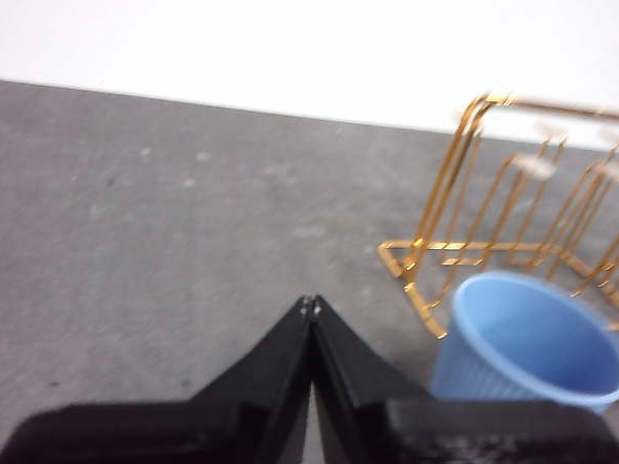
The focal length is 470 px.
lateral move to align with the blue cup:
Right 12.1 cm
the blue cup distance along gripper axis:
11.3 cm
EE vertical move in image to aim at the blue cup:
Down
